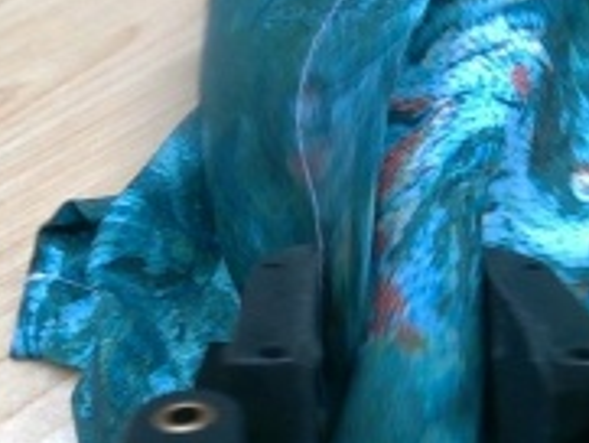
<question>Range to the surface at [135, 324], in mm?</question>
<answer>Approximately 169 millimeters.</answer>
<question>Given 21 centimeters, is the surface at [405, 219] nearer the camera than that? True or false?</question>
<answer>true</answer>
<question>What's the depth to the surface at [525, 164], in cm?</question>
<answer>Depth: 12.5 centimeters.</answer>
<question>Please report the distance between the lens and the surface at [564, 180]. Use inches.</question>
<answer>5.4 inches, roughly.</answer>
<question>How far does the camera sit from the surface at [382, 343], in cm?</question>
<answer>The surface at [382, 343] sits about 9.2 centimeters away.</answer>
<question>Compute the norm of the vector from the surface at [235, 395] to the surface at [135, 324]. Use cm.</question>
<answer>Just about 9.9 centimeters.</answer>
